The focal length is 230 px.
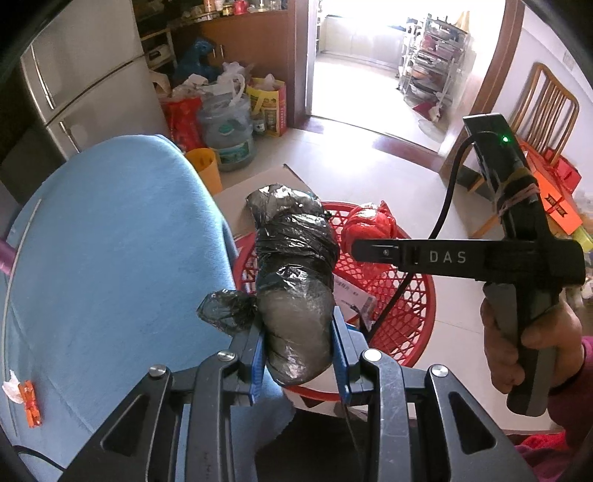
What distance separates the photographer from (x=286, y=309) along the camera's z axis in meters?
0.094

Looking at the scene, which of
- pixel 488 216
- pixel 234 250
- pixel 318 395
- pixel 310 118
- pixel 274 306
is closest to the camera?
pixel 274 306

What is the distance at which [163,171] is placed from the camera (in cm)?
26.3

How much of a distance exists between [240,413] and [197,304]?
0.100 metres

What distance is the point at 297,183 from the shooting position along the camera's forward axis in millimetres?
491

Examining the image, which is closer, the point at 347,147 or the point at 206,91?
the point at 206,91

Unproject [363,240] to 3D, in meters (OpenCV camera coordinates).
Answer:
(0.053, -0.012, 0.176)

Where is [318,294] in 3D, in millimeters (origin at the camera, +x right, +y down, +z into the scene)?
(10, 17, 99)

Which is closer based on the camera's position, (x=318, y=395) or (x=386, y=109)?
(x=318, y=395)

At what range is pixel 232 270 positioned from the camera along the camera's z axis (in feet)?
0.814

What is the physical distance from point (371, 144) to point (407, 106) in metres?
1.009

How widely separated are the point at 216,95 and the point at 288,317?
124.2 cm

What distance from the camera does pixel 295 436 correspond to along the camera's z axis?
0.617 feet

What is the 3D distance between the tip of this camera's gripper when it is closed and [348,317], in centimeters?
16.1

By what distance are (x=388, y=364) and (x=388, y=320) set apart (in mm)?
271

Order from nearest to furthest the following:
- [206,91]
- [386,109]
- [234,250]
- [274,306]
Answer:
1. [274,306]
2. [234,250]
3. [206,91]
4. [386,109]

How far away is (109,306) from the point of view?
0.175 meters

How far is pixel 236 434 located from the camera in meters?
0.134

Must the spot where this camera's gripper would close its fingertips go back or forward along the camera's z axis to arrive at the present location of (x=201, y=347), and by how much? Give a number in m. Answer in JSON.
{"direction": "forward", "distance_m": 0.034}

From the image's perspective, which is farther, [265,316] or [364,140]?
[364,140]

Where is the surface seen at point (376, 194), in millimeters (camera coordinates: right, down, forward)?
(396, -296, 1048)

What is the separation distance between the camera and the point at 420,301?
258 millimetres

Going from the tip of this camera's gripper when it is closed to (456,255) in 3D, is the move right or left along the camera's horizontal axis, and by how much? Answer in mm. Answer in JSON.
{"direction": "right", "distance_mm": 81}

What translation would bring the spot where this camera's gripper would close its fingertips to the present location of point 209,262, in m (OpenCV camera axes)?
(-0.080, -0.028, 0.071)

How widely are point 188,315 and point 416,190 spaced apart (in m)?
1.231

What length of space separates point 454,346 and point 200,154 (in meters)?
1.350

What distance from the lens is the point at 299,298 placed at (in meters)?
0.095
